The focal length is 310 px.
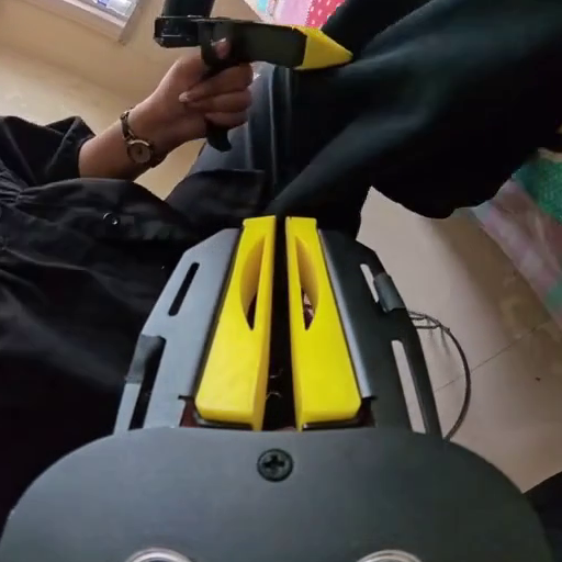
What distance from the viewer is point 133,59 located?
3.765 feet

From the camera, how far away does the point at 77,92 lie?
1069mm

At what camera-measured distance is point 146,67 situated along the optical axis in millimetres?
1202

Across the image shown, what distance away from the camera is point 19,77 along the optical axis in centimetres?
84.7

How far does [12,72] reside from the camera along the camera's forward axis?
82.6cm

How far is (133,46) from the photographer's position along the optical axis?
3.587 feet

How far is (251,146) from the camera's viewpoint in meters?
0.375

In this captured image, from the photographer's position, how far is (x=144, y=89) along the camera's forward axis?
1301 millimetres
